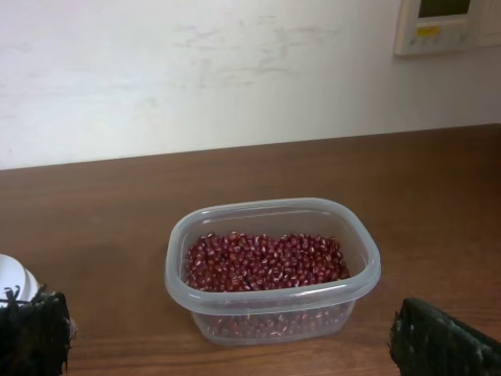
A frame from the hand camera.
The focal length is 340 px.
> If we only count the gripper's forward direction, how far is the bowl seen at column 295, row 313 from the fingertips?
11.2 centimetres.
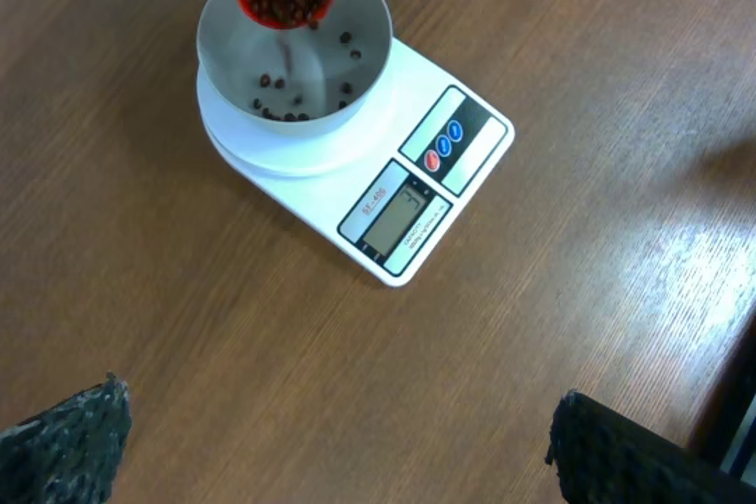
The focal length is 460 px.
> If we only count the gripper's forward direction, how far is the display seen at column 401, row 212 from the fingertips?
23.2 centimetres.
